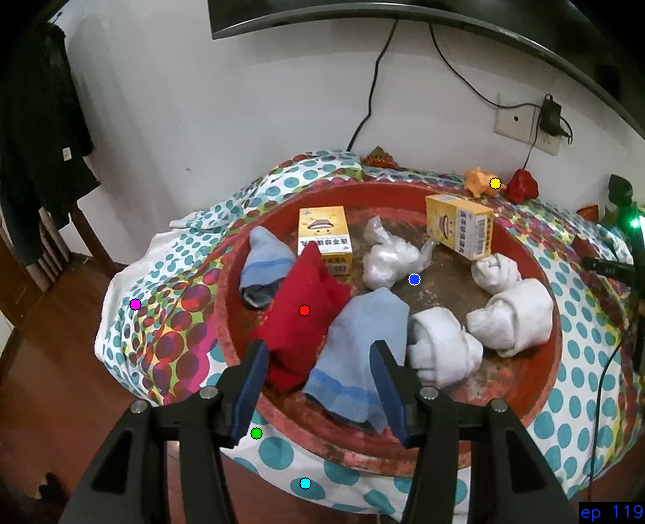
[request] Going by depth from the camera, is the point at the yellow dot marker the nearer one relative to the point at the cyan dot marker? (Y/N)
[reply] N
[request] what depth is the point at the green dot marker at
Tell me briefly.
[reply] Looks like 14.3 centimetres.
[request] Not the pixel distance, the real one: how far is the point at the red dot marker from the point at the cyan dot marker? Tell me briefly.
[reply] I get 12.0 centimetres.
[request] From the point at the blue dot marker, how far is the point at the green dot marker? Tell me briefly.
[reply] approx 19.8 centimetres
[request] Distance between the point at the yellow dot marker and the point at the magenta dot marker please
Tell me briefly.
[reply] Best guess: 68.3 centimetres.
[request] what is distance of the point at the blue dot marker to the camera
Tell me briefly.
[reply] It's roughly 23.6 centimetres from the lens.
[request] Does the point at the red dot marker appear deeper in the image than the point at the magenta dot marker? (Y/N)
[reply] N
